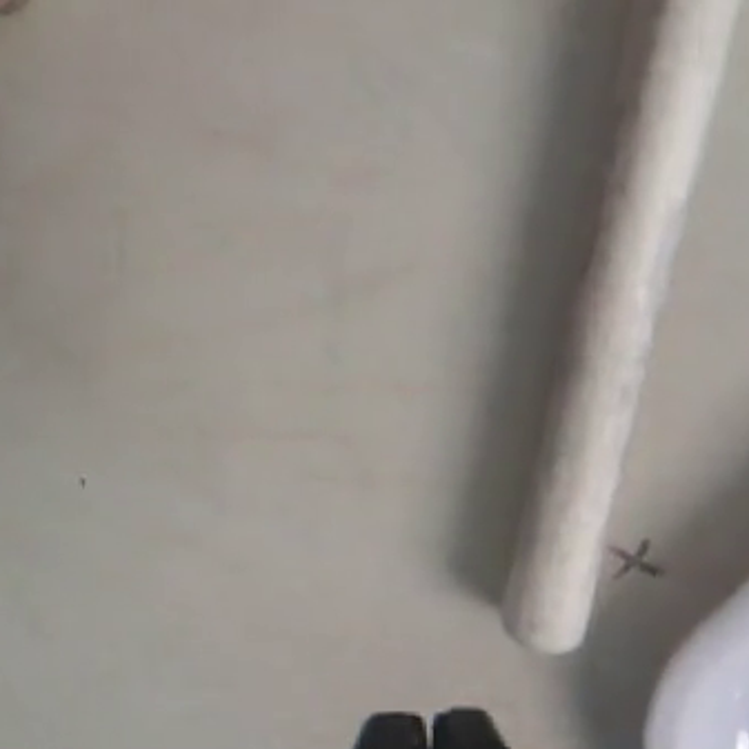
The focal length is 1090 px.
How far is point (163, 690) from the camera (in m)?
0.222
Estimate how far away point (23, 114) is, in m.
0.196
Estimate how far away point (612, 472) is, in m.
0.184
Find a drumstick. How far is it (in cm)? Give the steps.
Location: (552, 590)
Edges: (579, 311), (652, 329)
Apparent size = √((652 - 579)² + (329 - 311)²) = 75 px
True size ≈ 1.2 cm
Distance = focal length × true size / apparent size = 1090 × 1.2 / 75 = 17.4 cm
